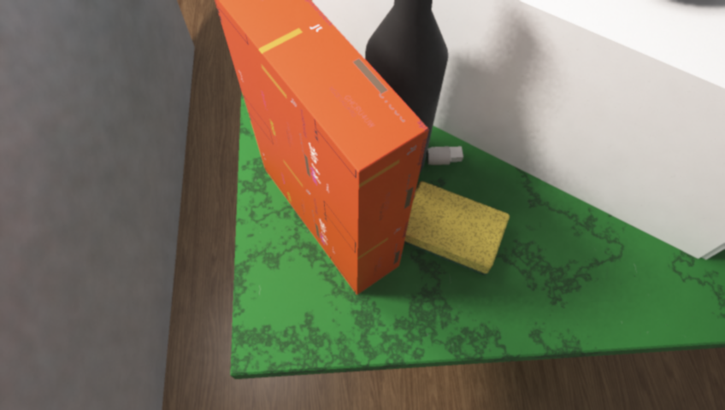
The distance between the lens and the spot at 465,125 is 650 mm.
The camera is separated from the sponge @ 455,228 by 593 mm.
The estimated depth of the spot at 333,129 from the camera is 358 mm.
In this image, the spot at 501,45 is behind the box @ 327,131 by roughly 163 mm.
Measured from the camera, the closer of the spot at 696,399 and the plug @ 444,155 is the plug @ 444,155.
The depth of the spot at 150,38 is 1283 mm.
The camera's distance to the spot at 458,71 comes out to 581 mm.
